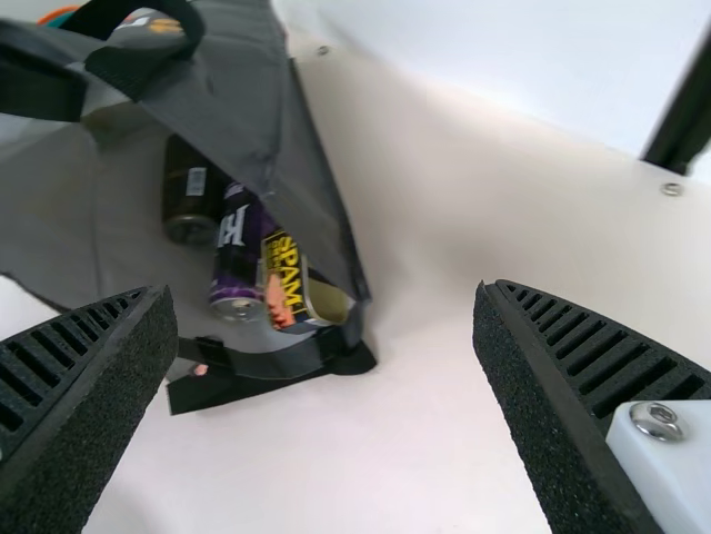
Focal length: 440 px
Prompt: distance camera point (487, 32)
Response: Approximately 41.3 centimetres

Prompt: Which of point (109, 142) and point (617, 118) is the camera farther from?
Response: Point (109, 142)

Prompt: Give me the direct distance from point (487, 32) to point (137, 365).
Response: Approximately 43.7 centimetres

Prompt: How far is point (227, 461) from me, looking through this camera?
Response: Approximately 36.1 centimetres

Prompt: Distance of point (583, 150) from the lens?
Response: Approximately 42.4 centimetres

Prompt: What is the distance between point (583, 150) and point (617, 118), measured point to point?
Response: Approximately 4.2 centimetres

